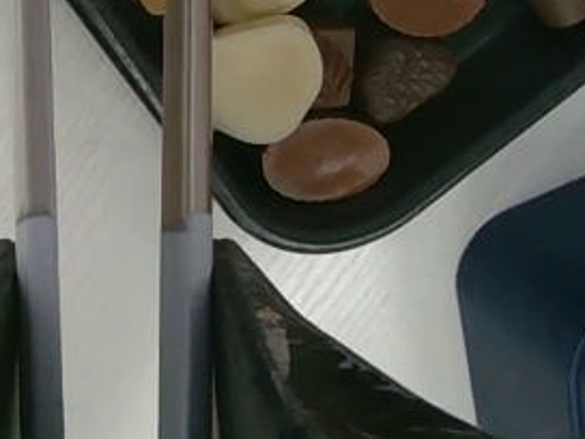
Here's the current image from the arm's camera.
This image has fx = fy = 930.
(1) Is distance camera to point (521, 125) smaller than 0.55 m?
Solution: yes
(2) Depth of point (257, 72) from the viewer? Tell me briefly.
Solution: Its depth is about 0.218 m.
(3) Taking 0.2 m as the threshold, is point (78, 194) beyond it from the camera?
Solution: yes
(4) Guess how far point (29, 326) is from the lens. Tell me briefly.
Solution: Looks like 0.121 m.
